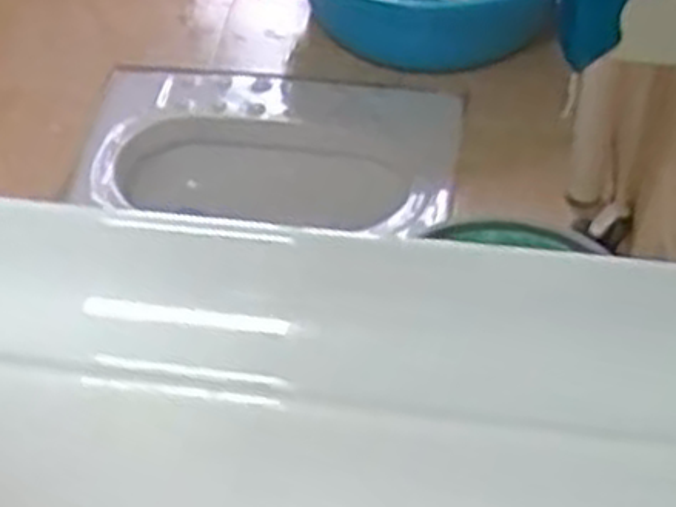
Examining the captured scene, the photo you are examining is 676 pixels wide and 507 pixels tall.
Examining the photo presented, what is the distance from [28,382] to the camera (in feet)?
1.47

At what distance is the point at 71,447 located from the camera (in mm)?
433

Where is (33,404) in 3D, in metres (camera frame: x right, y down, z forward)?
(-0.118, 0.058, 0.443)

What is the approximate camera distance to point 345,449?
43.2 cm

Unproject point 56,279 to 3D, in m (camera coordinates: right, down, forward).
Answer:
(-0.112, 0.010, 0.459)

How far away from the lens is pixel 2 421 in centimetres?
43.9

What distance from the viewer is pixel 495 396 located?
17.23 inches

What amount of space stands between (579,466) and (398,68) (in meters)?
1.48

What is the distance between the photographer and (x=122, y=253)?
0.46 metres

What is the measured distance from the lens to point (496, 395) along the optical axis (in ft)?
1.44

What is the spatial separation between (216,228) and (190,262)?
1.7 centimetres

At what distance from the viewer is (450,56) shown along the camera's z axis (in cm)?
179.3

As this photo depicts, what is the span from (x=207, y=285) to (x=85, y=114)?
4.742ft

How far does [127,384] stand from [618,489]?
0.604 feet

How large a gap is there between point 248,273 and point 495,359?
0.324ft

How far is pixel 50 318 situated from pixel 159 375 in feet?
0.16

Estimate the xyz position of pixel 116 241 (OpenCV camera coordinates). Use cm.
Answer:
(-8.9, -0.5, 46.4)

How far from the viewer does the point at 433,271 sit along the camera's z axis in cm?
45.5
